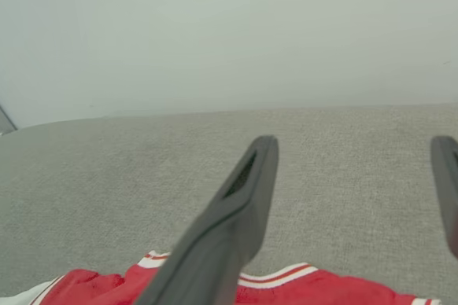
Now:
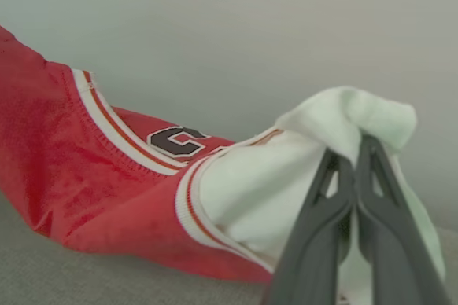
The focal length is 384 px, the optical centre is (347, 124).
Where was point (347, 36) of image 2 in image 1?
[386, 19]
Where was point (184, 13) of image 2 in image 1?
[283, 31]
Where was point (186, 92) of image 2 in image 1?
[284, 89]
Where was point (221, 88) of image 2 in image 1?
[308, 79]
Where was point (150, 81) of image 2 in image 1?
[259, 88]
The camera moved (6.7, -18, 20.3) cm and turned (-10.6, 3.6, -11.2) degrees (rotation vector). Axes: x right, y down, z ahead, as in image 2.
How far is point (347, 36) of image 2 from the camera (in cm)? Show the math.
Same point in image 1: (386, 19)
Lens distortion: small
Without the rotation = (386, 19) rotated by (10.6, -3.6, 11.2) degrees = (392, -53)
Shift in y = -53 - 36 = -89 px
Pixels from centre = -53 - 124 = -177 px
Depth = (focal length * move down - pixels from centre * move ahead) / shift = (384 * (-18) - (-177) * 20.3) / (-89) = (-6912 - (-3593.1)) / (-89) = -3318.9 / (-89) = 37.3 cm
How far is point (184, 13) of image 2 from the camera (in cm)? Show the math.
Same point in image 1: (283, 31)
Lens distortion: small
Without the rotation = (283, 31) rotated by (10.6, -3.6, 11.2) degrees = (281, -64)
Shift in x = 281 - 184 = 97 px
Pixels from centre = 281 - 347 = -66 px
Depth = (focal length * move right - pixels from centre * move ahead) / shift = (384 * 6.7 - (-66) * 20.3) / 97 = (2572.8 - (-1339.8)) / 97 = 3912.6 / 97 = 40.3 cm
